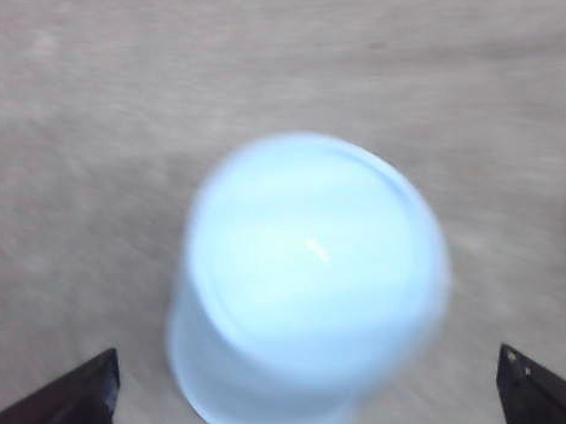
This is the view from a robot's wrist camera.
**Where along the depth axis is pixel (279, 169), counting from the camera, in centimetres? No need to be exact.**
I'd estimate 13 cm.

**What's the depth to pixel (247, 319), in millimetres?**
116 mm from the camera.

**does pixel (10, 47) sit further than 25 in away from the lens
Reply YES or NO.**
NO

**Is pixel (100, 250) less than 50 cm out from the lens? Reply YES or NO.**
YES

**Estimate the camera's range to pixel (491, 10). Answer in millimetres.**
The depth is 303 mm.

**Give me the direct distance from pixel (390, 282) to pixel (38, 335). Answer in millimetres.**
157 mm or so.

